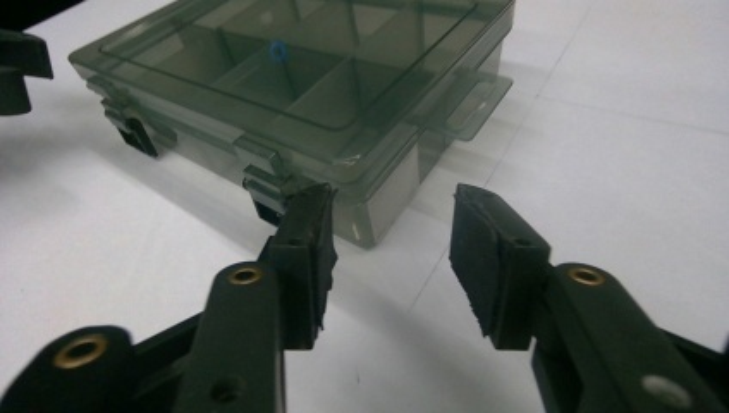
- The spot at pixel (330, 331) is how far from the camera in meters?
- About 0.132 m.
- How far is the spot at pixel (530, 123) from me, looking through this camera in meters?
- About 0.185 m.
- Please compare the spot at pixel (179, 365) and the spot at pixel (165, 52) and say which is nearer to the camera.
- The spot at pixel (179, 365).
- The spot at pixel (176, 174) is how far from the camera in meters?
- About 0.201 m.
